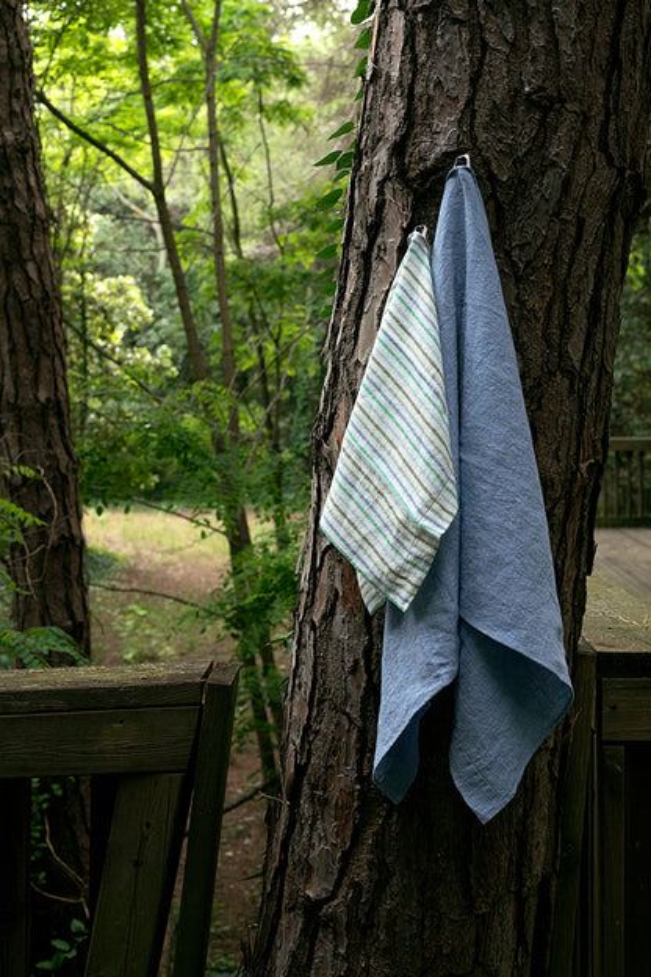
| depth gap the wooden post at (575, 813) vs the blue linen towel at (478, 551) | 0.25 m. |
| depth at the tree branch at (93, 140) | 3.78 m. |
| shallower of pixel (459, 155) and pixel (8, 464) | Pixel (459, 155). |
| the striped towel at (396, 448) distance to camera | 1.30 m. |
| pixel (340, 367) depth | 1.45 m. |
